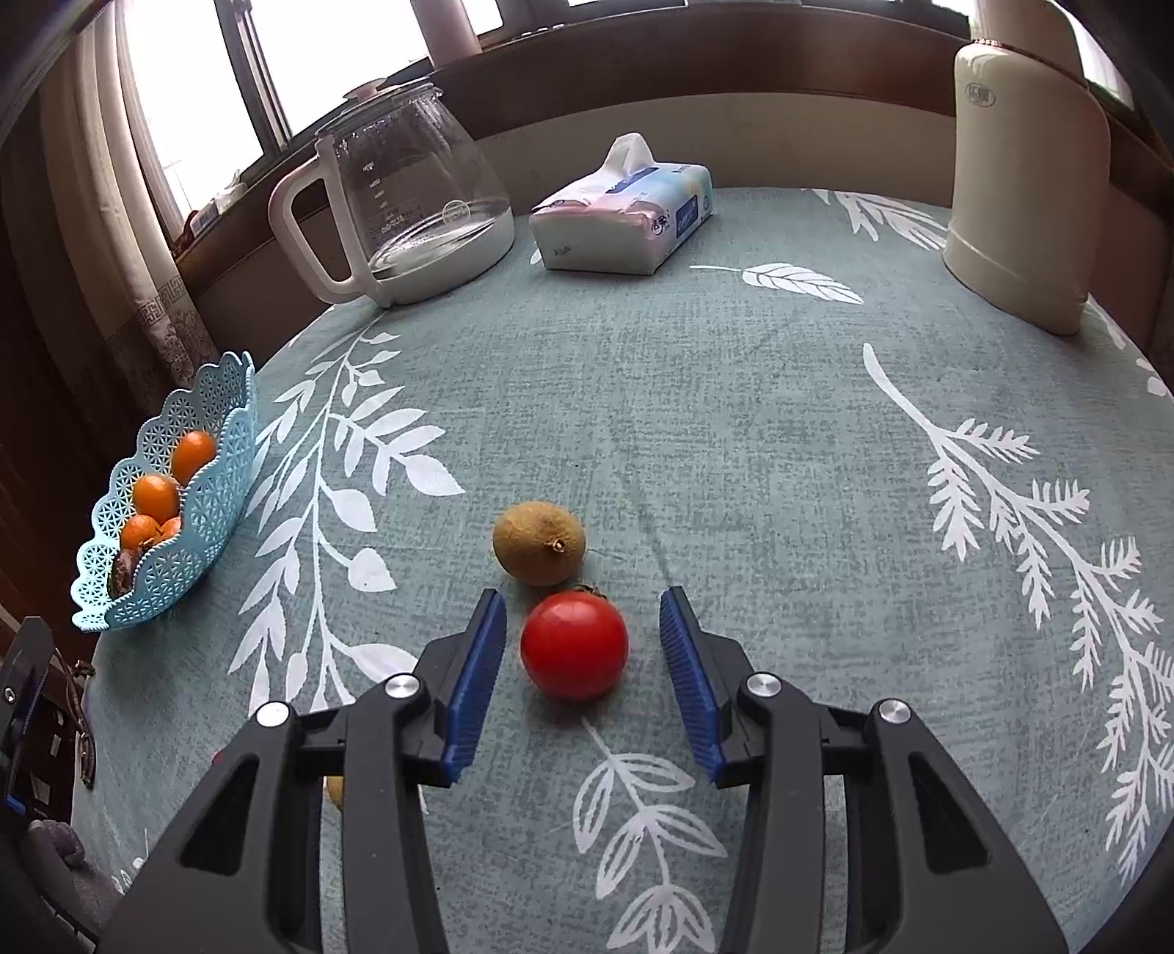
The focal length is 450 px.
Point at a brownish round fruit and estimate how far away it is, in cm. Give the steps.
Location: (540, 541)
Edge pixels: (495, 523), (580, 562)
Apparent span = sqrt((580 - 495)^2 + (562 - 523)^2) = 94 px
Real span ≈ 2.9 cm
Depth = focal length * real span / apparent span = 450 * 2.9 / 94 = 13.9 cm
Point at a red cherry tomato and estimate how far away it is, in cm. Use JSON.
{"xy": [572, 637], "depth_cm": 10.9}
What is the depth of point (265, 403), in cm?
29.4
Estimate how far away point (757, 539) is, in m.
0.136
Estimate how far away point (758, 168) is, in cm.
38.4
